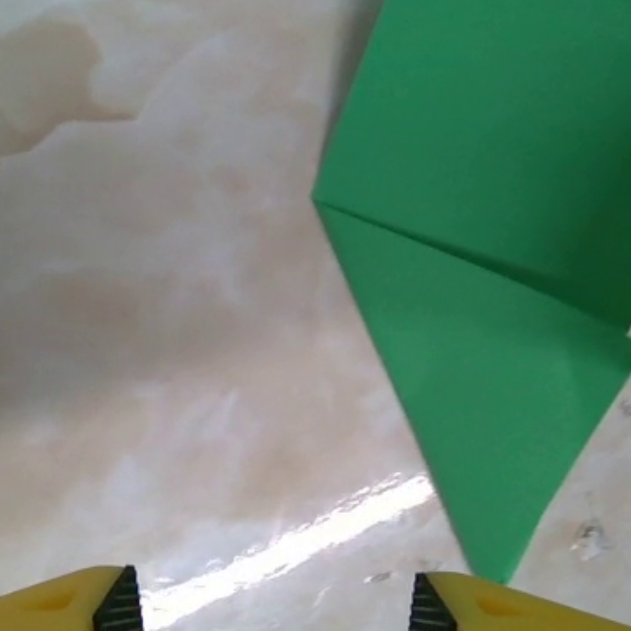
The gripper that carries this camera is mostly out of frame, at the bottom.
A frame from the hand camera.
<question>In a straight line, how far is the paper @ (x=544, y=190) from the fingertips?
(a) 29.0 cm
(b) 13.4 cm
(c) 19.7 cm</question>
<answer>(b)</answer>
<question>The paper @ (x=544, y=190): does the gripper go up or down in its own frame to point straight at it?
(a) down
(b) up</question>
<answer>(b)</answer>
